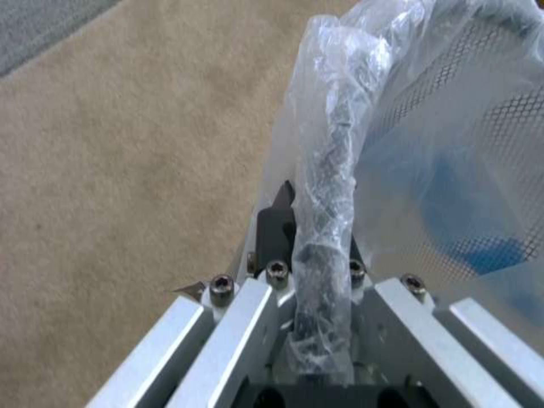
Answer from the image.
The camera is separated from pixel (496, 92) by 146 millimeters.
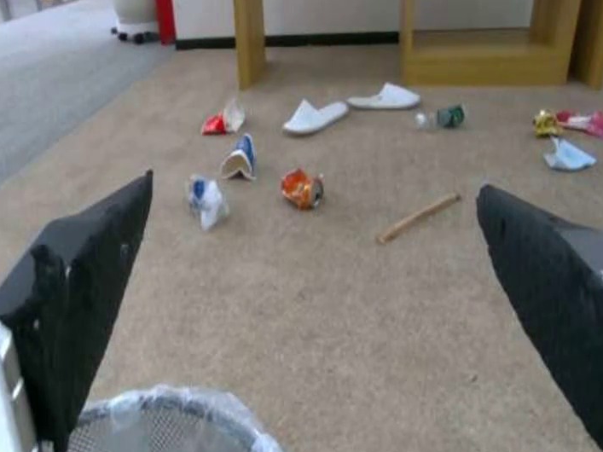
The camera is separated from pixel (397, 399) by 600 millimeters.
